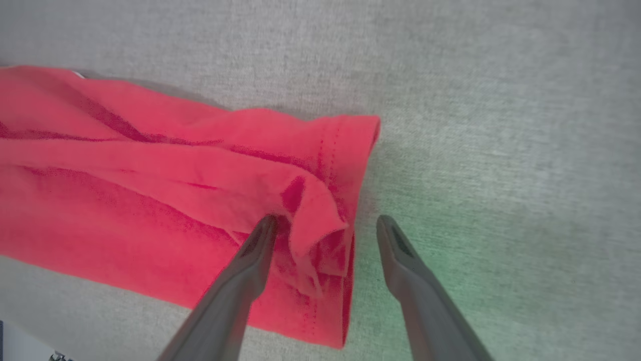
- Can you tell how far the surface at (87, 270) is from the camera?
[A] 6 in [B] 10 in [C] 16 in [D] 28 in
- [A] 6 in
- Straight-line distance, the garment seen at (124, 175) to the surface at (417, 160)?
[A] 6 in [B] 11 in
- [A] 6 in
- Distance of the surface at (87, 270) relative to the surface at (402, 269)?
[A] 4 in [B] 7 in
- [B] 7 in
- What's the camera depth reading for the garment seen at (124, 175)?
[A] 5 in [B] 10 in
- [A] 5 in
